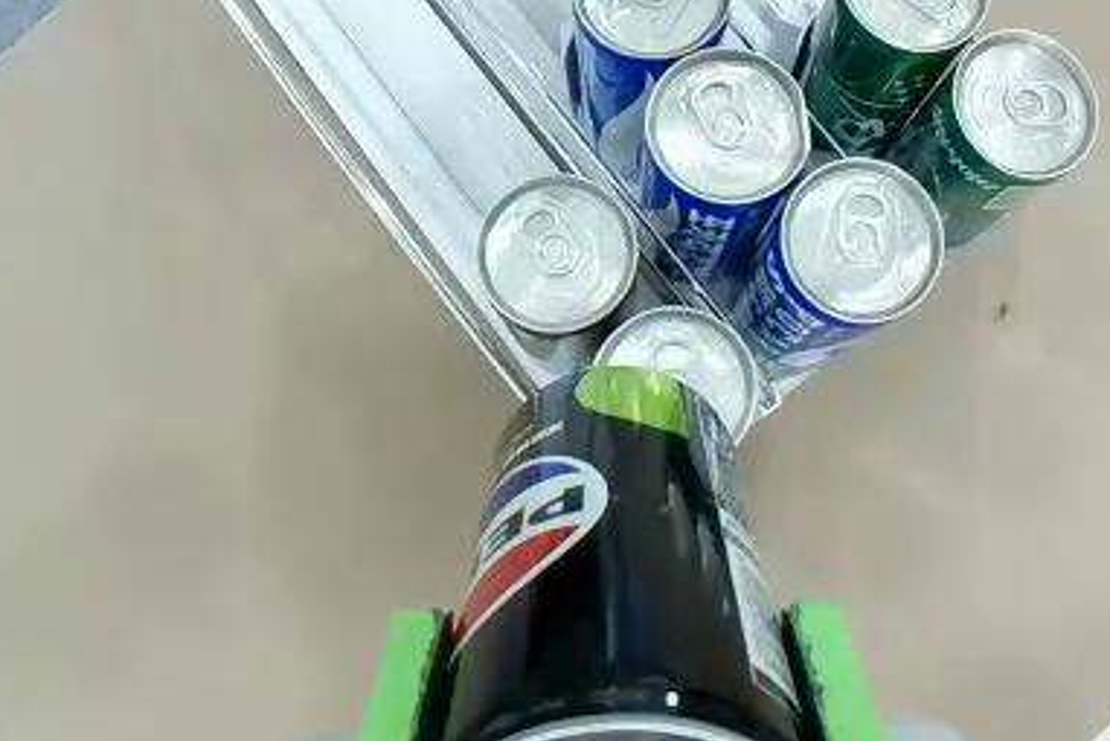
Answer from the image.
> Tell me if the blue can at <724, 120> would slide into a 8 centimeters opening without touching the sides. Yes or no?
yes
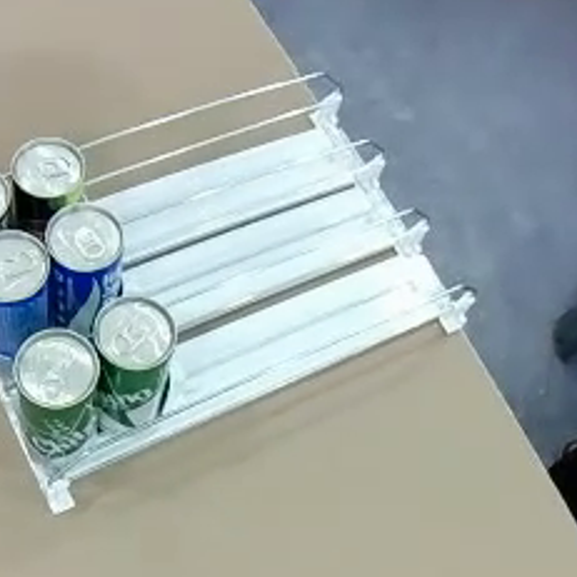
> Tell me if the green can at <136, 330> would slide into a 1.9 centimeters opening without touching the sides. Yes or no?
no
